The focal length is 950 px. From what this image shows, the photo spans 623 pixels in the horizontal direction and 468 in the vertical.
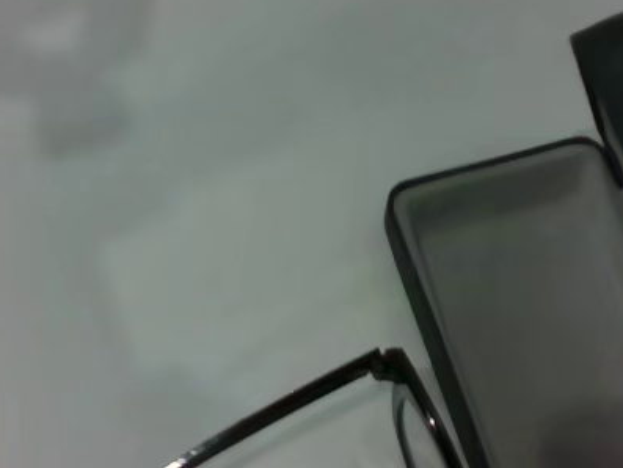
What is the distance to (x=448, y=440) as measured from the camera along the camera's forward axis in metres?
0.240

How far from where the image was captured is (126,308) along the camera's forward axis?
0.821ft

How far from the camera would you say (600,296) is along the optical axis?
0.257 m

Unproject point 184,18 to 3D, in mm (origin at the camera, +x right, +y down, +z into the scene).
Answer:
(-38, -64, 287)

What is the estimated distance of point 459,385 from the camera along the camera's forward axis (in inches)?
9.46

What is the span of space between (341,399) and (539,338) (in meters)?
0.055

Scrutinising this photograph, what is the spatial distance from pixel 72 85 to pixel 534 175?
5.25 inches

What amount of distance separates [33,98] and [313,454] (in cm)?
12.8

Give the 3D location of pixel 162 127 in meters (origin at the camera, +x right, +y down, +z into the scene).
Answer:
(-0.043, -0.030, 0.272)

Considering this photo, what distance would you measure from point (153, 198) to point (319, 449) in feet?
0.271

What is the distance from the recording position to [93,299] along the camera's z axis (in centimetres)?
25.1

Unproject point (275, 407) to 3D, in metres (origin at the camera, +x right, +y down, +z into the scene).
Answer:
(-0.009, 0.045, 0.243)

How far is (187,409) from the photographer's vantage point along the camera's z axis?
0.240 m

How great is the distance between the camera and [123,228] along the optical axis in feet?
0.851

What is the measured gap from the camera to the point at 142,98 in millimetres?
275

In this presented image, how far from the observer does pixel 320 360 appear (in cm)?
24.8

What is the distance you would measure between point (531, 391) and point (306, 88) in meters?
0.107

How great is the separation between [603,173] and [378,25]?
80 millimetres
